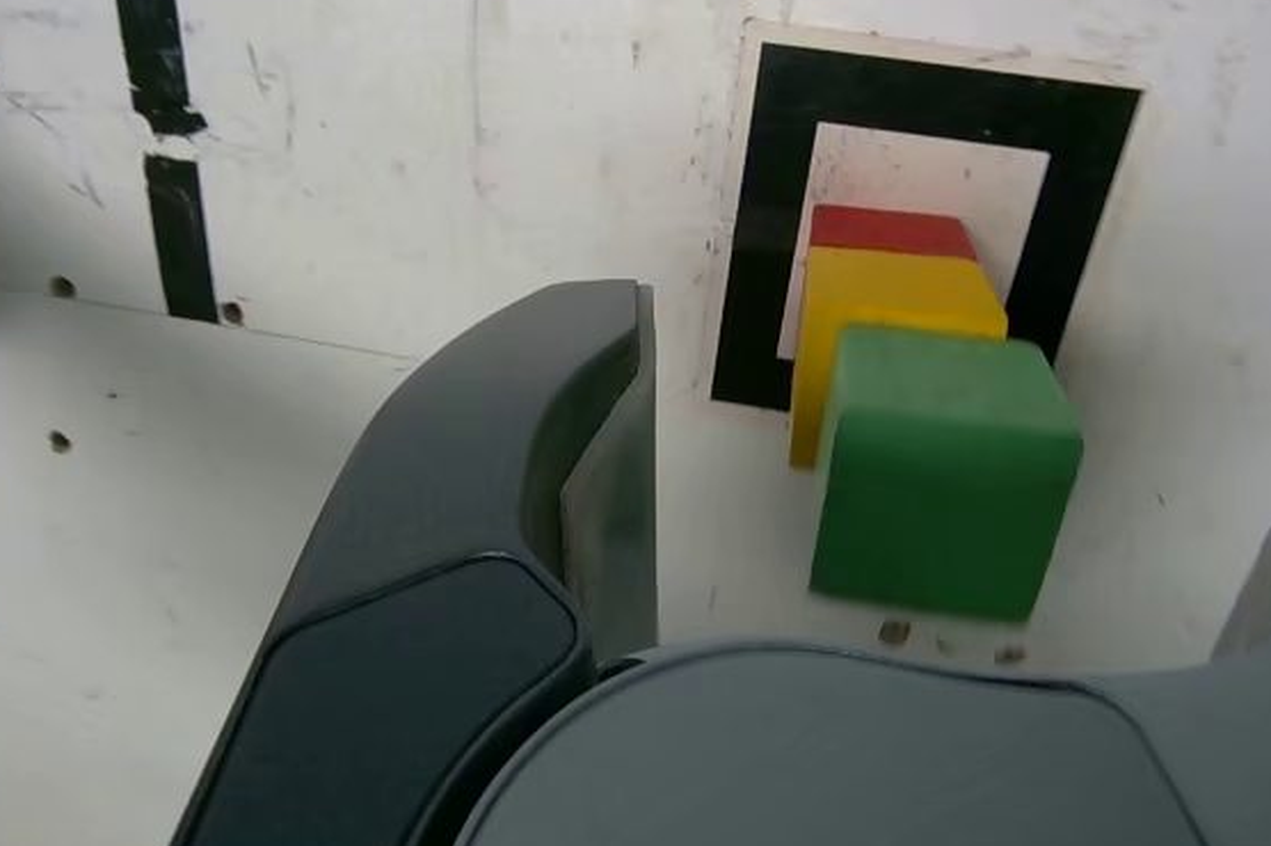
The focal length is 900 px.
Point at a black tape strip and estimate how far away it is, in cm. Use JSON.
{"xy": [174, 186], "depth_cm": 28.8}
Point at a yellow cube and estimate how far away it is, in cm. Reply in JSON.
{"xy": [853, 286], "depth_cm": 19.9}
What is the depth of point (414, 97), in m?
0.261
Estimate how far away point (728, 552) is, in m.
0.311
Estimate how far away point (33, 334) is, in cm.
32.5
